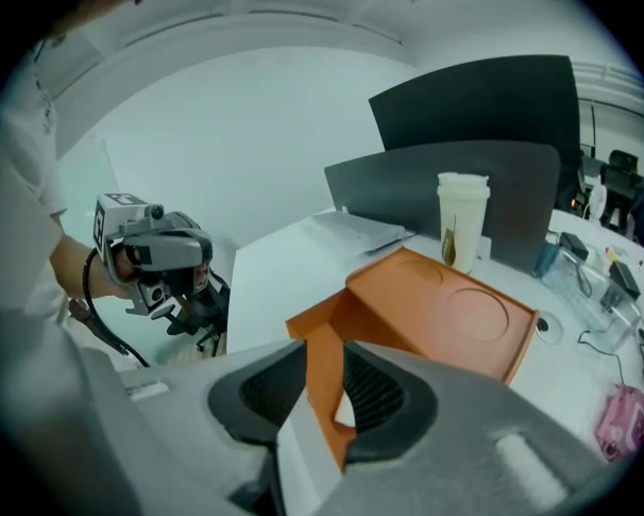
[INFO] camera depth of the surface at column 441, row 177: 0.22 metres
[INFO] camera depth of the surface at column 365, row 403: 0.07 metres
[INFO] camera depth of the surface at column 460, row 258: 0.24 metres
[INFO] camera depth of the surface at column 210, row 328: 1.23 metres
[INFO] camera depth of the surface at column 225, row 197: 1.28 metres
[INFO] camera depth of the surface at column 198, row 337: 1.42 metres
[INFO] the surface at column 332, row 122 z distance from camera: 1.42 metres
